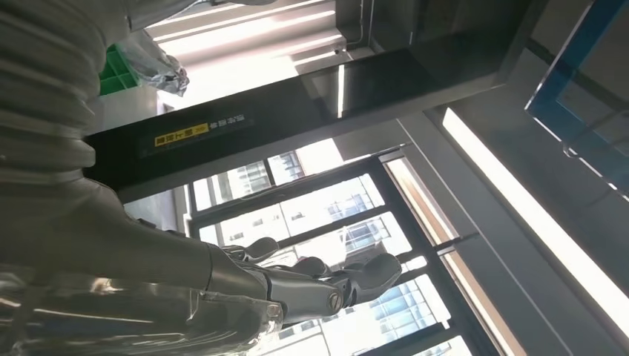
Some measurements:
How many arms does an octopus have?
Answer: An octopus has eight arms.
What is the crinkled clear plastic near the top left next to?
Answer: A green grid-like object
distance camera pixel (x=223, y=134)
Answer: The depth is 0.523m.
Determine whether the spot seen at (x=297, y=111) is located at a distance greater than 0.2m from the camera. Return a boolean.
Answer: True
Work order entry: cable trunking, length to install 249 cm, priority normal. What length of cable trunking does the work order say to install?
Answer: The work order says to install 249 cm of cable trunking.
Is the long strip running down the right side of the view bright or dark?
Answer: The long strip on the right side is bright.
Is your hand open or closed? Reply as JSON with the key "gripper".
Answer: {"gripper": "open"}
